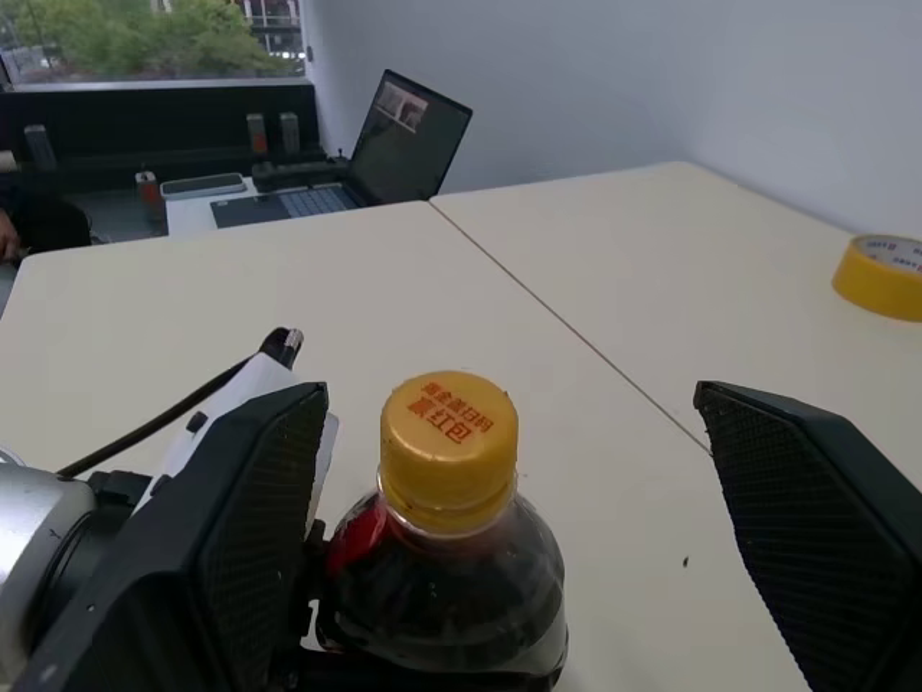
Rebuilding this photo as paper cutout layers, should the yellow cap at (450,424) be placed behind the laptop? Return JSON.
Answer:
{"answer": "no"}
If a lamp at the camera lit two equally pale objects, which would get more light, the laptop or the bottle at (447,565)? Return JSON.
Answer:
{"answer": "the bottle"}
